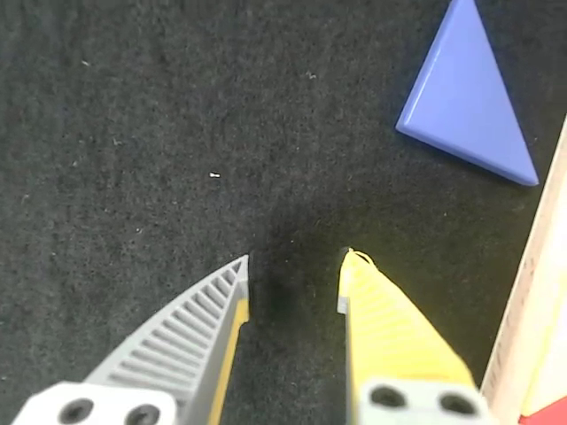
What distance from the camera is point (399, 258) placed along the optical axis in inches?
5.35

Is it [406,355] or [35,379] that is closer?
[406,355]

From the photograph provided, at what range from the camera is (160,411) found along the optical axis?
0.231ft

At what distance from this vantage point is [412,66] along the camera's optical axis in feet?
0.433

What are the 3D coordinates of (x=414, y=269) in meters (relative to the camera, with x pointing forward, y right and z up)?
(0.136, 0.047, -0.021)

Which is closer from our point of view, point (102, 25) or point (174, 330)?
point (174, 330)

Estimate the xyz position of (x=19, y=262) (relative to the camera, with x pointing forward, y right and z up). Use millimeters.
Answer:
(136, -85, -18)

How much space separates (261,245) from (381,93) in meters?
0.064

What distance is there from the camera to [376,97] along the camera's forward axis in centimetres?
13.3

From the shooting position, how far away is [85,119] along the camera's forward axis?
0.435 feet

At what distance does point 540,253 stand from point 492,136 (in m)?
0.041

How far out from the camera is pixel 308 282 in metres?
0.136

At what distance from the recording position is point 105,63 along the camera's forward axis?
0.431ft

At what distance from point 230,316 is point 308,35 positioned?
3.58 inches

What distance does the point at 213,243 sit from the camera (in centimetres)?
13.5

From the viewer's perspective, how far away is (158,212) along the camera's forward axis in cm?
13.5

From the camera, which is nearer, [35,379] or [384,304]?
[384,304]

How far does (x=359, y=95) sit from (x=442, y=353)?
83 mm

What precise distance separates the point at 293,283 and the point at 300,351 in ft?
0.078

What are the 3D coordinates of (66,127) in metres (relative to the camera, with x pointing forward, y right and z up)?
(0.133, -0.068, 0.026)

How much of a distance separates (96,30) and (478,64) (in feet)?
0.402
